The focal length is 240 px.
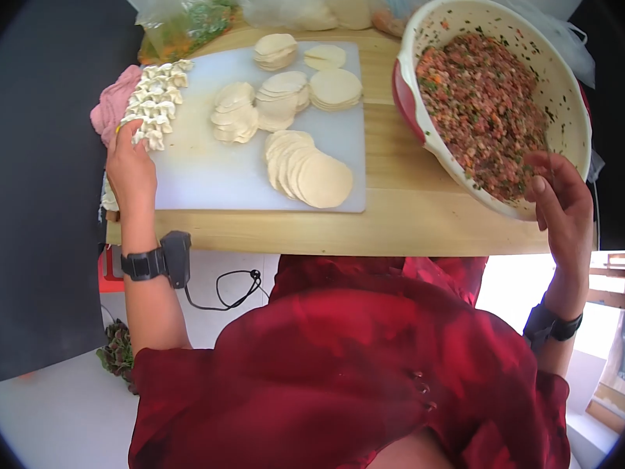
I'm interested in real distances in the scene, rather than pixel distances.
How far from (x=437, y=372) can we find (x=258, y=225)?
275 mm

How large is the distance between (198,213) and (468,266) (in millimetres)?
553

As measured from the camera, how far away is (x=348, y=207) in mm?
307

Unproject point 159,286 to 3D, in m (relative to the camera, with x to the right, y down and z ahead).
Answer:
(-0.194, 0.067, 0.258)

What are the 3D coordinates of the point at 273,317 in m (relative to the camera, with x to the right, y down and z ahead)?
(-0.036, 0.076, 0.208)

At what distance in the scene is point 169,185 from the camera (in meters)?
0.325

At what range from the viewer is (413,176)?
0.311 m

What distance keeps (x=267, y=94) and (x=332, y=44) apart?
0.166m

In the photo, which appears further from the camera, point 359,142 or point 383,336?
point 359,142

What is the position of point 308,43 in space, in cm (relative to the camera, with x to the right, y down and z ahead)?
(-0.6, -32.9, 31.9)

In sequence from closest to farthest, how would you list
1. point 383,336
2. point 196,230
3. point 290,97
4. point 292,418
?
point 292,418
point 383,336
point 290,97
point 196,230

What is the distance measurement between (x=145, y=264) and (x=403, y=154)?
371 millimetres

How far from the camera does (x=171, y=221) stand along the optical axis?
0.340m

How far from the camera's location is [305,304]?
8.16 inches

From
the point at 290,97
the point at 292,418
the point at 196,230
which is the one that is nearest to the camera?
the point at 292,418

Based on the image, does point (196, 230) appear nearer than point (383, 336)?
No

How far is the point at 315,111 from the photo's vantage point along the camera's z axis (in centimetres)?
31.2

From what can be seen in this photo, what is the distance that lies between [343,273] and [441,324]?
0.193 metres

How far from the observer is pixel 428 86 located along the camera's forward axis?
0.794ft

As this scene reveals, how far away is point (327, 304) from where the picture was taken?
203 mm

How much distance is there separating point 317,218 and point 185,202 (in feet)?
0.655

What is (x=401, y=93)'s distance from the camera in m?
0.203
